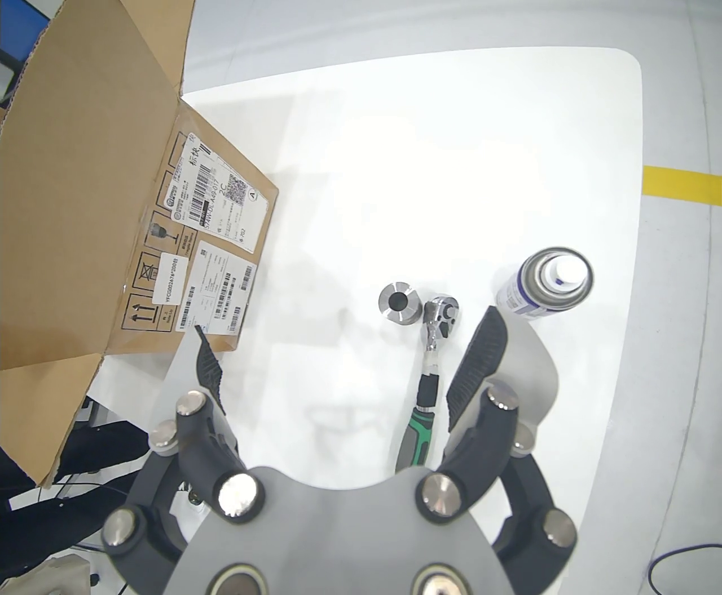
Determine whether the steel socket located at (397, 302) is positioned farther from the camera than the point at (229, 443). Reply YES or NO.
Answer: YES
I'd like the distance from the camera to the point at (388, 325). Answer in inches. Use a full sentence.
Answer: In camera coordinates, the point at (388, 325) has a depth of 12.0 inches.
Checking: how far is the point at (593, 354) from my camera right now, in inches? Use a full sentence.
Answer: The point at (593, 354) has a depth from the camera of 9.4 inches.
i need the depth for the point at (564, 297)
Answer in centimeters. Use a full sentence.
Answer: From the lens, the point at (564, 297) is about 16.9 centimeters away.
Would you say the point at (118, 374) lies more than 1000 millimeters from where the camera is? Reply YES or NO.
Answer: NO
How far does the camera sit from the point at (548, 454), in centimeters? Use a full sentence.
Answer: The estimated depth of the point at (548, 454) from the camera is 24.1 centimeters.
